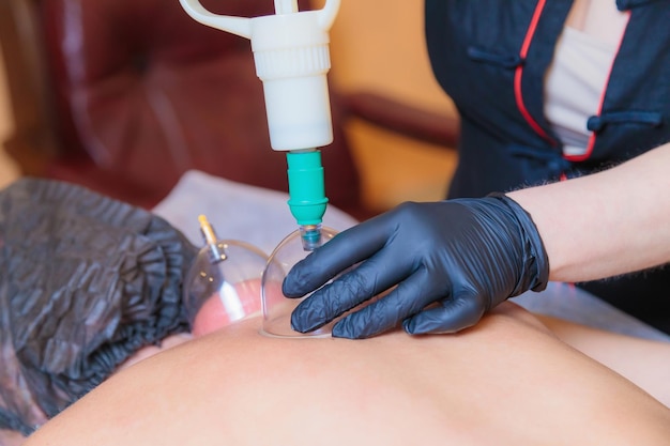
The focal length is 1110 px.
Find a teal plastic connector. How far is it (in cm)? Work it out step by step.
Position in the image: (306, 187)
Endpoints: (303, 151), (309, 225)
Apparent span = √((309 − 303)² + (225 − 151)²) = 74 px
Physical span ≈ 4.6 cm
Distance = focal length × physical span / apparent span = 1110 × 4.6 / 74 = 69.0 cm
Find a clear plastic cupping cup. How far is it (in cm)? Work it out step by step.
Position in the image: (223, 282)
Endpoints: (202, 335), (238, 241)
Apparent span = √((238 − 202)² + (335 − 241)²) = 101 px
Physical span ≈ 7.7 cm
Distance = focal length × physical span / apparent span = 1110 × 7.7 / 101 = 84.6 cm
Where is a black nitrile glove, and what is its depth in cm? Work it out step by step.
Position in the image: (421, 268)
Endpoints: (288, 296), (541, 241)
Apparent span = √((541 − 288)² + (296 − 241)²) = 259 px
Physical span ≈ 16.6 cm
Distance = focal length × physical span / apparent span = 1110 × 16.6 / 259 = 71.1 cm
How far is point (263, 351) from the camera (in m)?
0.68
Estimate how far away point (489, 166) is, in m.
1.05
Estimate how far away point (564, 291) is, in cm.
96.1
